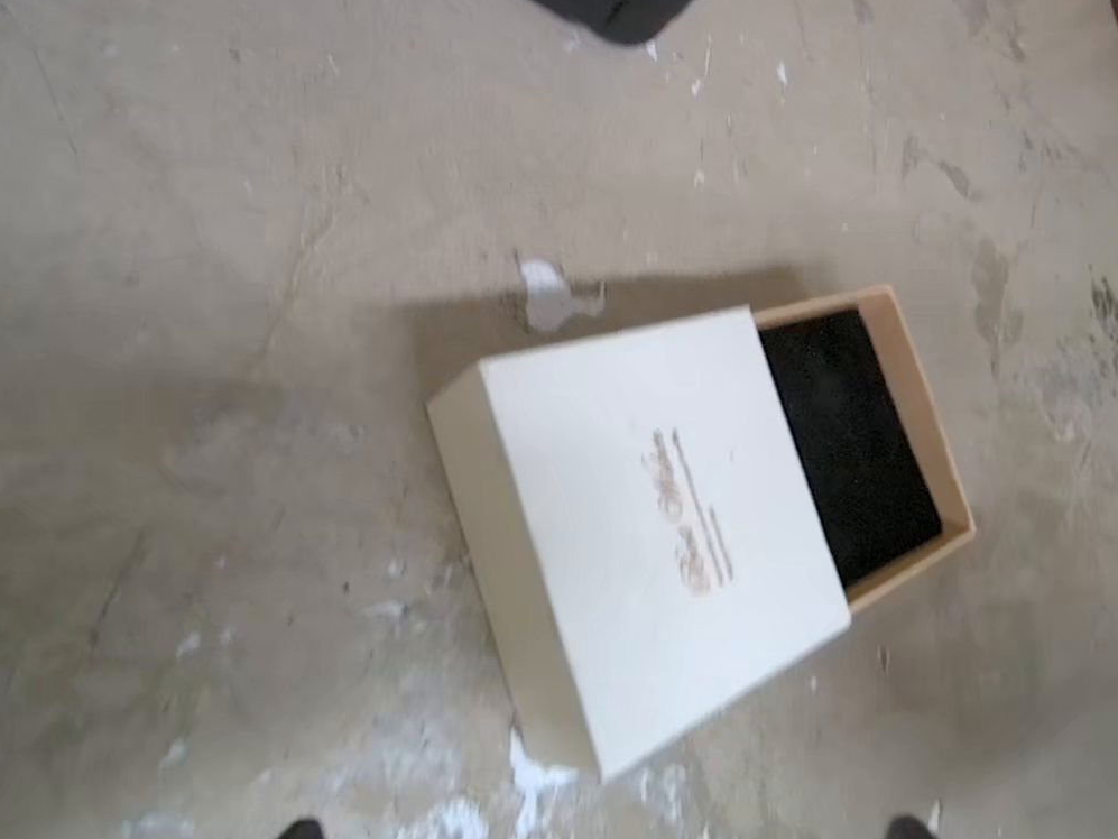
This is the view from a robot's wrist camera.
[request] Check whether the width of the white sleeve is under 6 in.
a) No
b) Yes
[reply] b) Yes
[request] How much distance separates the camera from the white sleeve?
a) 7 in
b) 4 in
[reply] a) 7 in
